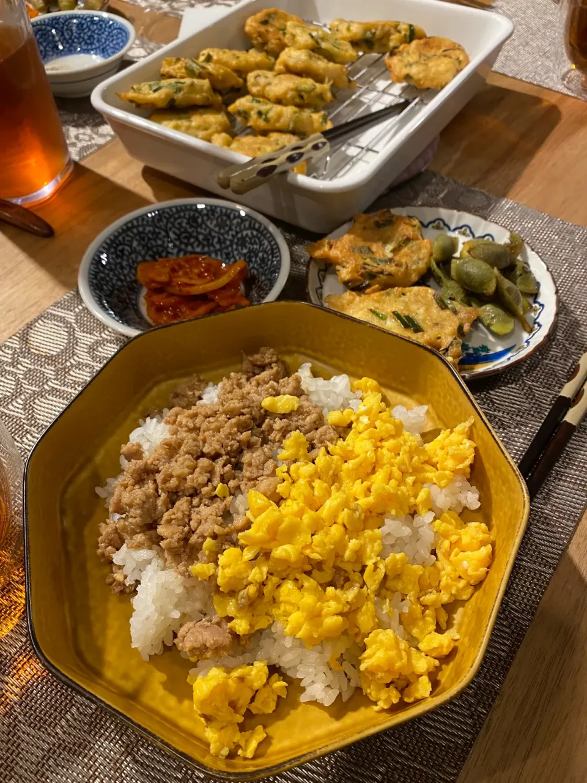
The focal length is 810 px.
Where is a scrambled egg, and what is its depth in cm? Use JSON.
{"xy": [345, 560], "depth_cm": 33.1}
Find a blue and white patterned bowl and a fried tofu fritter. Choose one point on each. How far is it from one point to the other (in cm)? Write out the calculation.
Blue and white patterned bowl: at (178, 240), depth ~ 46.8 cm
Fried tofu fritter: at (417, 311), depth ~ 42.6 cm
Gap in the image plane ~ 13.9 cm
Depth gap = 46.8 - 42.6 = 4.2 cm
Distance = sqrt(gap in the image plane**2 + depth gap**2) = sqrt(13.9**2 + 4.2**2) = 14.5 cm
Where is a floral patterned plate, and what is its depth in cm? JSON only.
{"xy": [477, 338], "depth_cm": 42.8}
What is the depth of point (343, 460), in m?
0.363
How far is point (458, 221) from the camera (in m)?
0.471
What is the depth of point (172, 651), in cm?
33.4
